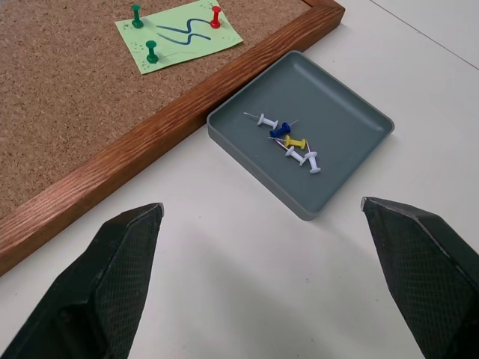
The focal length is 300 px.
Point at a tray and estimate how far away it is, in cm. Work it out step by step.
Location: (352, 112)
Endpoints: (249, 82), (351, 174)
Apparent size = √((351 − 249)² + (174 − 82)²) = 137 px
True size ≈ 8.9 cm
Distance from the camera = focal length × true size ÷ apparent size = 300 × 8.9 ÷ 137 = 19.5 cm
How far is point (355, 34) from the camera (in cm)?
23.2
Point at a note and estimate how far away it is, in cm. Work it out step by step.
Location: (178, 35)
Endpoints: (128, 48), (227, 19)
Apparent size = √((227 − 128)² + (48 − 19)²) = 103 px
True size ≈ 7.6 cm
Distance from the camera = focal length × true size ÷ apparent size = 300 × 7.6 ÷ 103 = 22.1 cm
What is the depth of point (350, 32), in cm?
23.2
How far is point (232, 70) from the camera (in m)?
0.198
